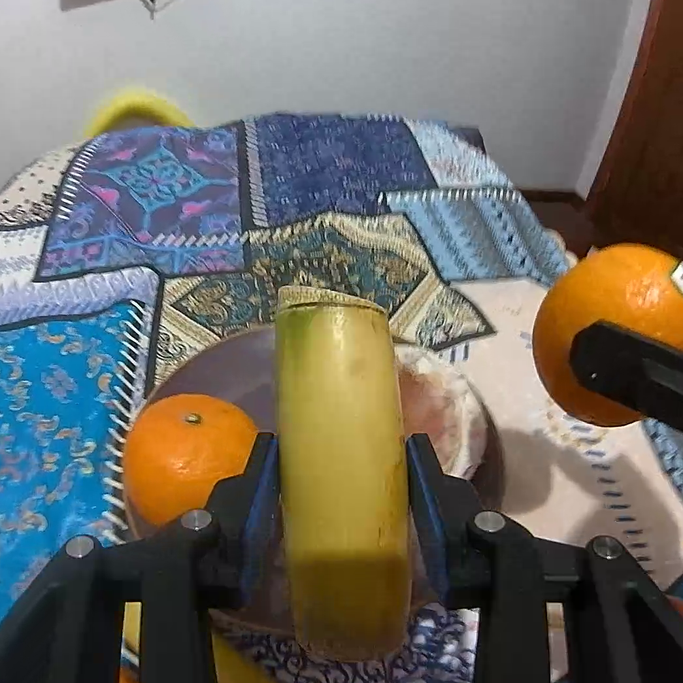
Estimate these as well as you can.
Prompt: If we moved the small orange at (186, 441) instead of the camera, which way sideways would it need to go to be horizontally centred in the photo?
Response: right

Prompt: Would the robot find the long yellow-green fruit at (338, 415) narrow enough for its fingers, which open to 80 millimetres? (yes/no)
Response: Yes

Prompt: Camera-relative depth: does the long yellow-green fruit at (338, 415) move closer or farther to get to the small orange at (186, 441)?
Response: farther

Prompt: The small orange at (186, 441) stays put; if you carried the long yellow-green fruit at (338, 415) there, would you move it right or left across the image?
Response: left

